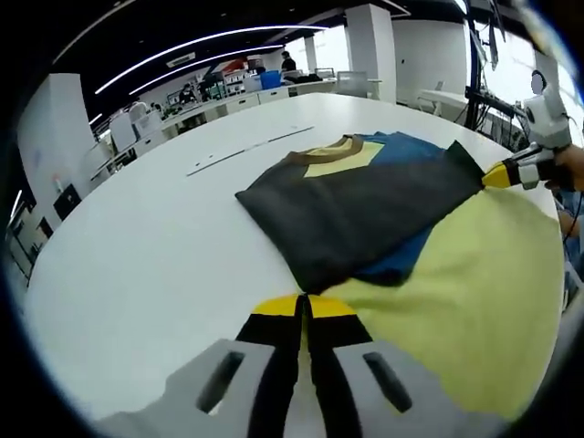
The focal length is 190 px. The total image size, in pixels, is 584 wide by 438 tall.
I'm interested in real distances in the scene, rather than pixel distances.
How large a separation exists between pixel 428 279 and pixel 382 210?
0.078 metres

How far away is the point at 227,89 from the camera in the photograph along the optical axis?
4209mm

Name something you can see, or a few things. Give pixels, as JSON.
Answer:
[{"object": "round white bench", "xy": [137, 265]}, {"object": "yellow template", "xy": [465, 301]}]

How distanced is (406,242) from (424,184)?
98 millimetres

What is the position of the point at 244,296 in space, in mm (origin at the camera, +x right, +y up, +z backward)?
(-42, -59, -128)

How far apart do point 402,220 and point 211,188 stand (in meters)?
0.247

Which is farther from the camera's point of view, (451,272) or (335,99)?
(335,99)

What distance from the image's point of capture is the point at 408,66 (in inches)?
121.31

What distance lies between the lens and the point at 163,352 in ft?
0.295

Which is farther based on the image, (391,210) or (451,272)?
(391,210)

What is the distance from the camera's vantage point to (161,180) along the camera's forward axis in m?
0.331

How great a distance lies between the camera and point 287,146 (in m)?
0.330

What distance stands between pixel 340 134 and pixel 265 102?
6.691 ft

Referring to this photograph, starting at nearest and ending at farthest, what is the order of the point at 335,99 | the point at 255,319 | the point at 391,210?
1. the point at 255,319
2. the point at 391,210
3. the point at 335,99

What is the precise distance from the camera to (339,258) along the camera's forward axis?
134 mm

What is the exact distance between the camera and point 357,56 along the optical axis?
3.092 m

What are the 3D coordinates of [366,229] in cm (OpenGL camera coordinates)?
(5.4, -1.1, -15.3)

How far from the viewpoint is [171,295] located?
0.429ft
